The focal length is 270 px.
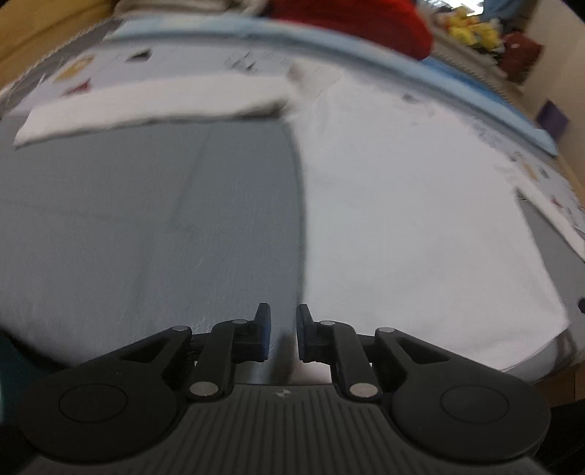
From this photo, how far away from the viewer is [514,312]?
22.8 cm

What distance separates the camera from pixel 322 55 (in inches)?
20.42

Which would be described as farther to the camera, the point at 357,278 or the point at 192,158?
the point at 192,158

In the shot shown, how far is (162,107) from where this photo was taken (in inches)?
11.62

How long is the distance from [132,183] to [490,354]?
0.384 meters

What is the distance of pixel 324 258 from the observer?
220 millimetres

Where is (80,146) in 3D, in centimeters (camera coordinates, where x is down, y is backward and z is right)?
(-11.5, -23.7, -24.2)

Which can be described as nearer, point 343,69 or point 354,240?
point 354,240

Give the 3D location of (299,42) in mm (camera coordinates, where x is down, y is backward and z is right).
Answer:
(-513, -551, 34)

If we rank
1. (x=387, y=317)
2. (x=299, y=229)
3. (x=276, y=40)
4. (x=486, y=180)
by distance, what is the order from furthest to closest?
(x=276, y=40)
(x=486, y=180)
(x=299, y=229)
(x=387, y=317)

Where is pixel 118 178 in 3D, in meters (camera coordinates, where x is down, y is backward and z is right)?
(-0.064, -0.224, -0.164)

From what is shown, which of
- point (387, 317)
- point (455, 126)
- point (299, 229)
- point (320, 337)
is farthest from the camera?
point (455, 126)

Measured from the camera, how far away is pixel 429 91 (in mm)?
561

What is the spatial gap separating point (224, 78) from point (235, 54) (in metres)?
0.131

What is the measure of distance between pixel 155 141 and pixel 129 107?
10.2cm

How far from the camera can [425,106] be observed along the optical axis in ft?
1.572

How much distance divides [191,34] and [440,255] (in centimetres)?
70.5

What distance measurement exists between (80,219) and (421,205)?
0.351 metres

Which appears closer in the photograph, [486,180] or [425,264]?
[425,264]

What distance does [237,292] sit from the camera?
7.49 inches

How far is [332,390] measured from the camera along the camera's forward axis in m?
0.061

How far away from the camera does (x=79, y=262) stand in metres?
0.173

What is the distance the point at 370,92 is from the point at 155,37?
528 mm
